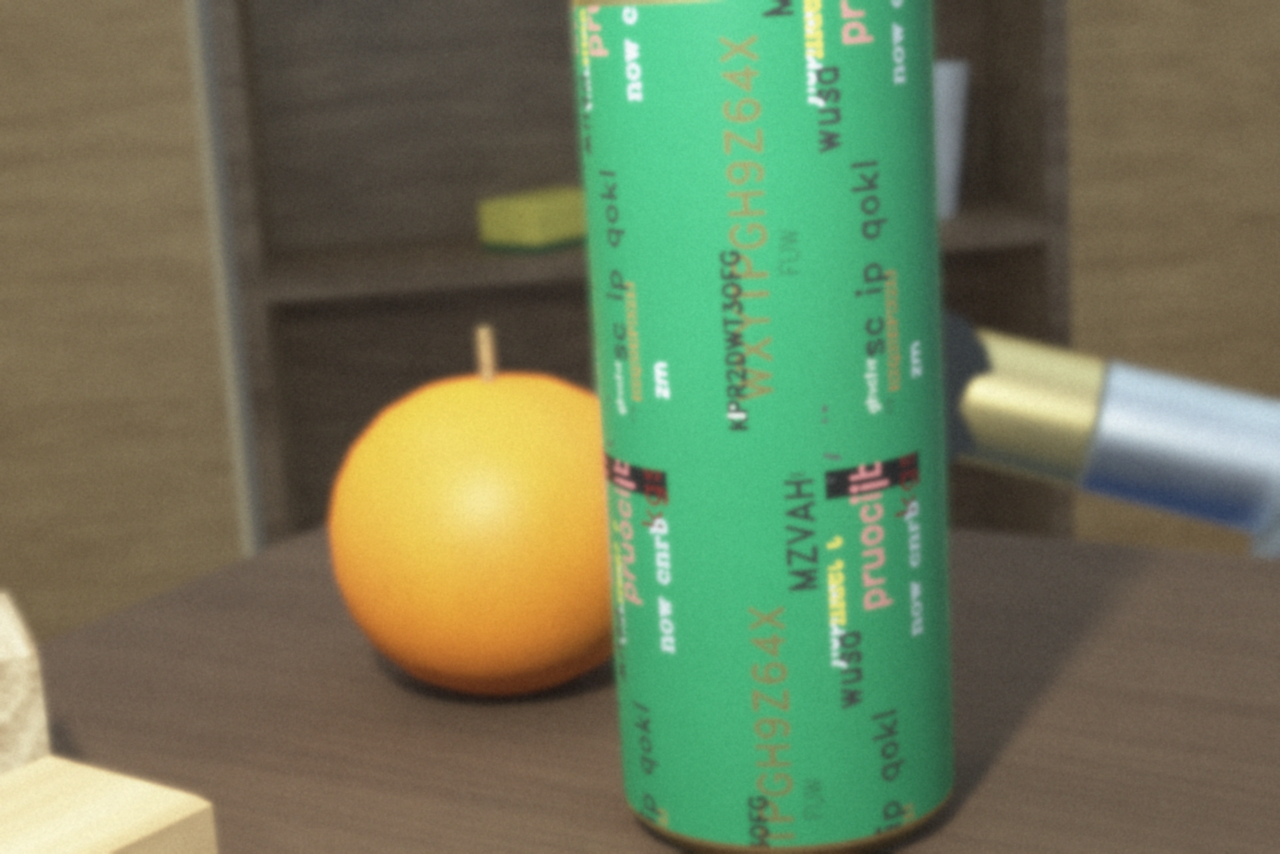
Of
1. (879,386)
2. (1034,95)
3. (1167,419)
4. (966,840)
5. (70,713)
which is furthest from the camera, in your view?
(1034,95)

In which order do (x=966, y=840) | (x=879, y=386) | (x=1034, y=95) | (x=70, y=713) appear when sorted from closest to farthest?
(x=879, y=386), (x=966, y=840), (x=70, y=713), (x=1034, y=95)

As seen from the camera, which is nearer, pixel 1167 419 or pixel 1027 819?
pixel 1027 819

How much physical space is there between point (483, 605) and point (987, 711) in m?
0.092

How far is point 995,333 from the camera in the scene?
5.532 ft

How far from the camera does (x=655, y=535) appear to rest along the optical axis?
308 millimetres

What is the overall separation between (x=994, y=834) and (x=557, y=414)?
112 mm

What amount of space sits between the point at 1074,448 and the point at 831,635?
15.75 inches

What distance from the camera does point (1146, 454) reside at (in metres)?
0.681

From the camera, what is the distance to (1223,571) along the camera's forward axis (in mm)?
445

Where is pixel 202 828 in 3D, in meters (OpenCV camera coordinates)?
(-0.057, 0.052, 0.271)

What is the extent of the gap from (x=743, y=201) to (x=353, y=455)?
0.128m

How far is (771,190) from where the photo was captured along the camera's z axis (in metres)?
0.289

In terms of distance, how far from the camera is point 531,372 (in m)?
1.661

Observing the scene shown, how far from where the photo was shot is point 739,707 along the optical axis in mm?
307

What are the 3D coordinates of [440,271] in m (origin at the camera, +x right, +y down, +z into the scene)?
(-0.142, -0.111, 1.480)

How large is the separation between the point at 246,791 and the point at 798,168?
15.0 centimetres

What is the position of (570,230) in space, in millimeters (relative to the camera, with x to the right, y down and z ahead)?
(-51, -144, 1524)

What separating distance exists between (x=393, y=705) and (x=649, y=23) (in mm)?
160

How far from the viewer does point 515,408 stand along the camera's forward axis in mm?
379

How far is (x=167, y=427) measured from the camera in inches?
102.35

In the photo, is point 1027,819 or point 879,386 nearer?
point 879,386
